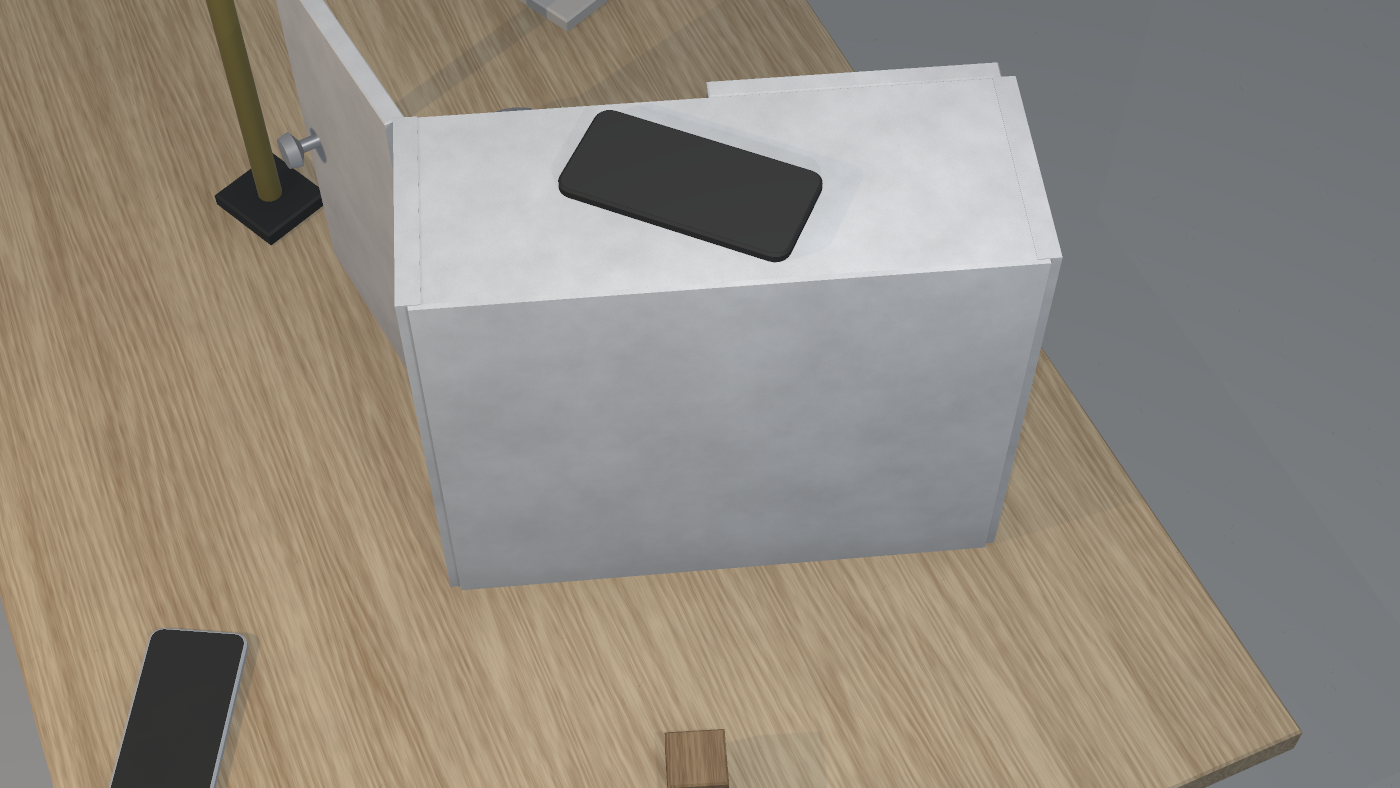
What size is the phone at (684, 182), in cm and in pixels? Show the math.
True size ≈ 15.3 cm
Edges: (576, 148), (806, 221)
Apparent size = √((806 − 576)² + (221 − 148)²) = 241 px
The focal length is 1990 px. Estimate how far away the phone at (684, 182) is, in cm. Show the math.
Distance from the camera = focal length × true size / apparent size = 1990 × 15.3 / 241 = 126.3 cm
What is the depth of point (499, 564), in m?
1.427
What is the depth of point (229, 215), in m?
1.658
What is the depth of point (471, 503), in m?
1.358
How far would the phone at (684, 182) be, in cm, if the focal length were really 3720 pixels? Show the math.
Distance from the camera = focal length × true size / apparent size = 3720 × 15.3 / 241 = 236.2 cm
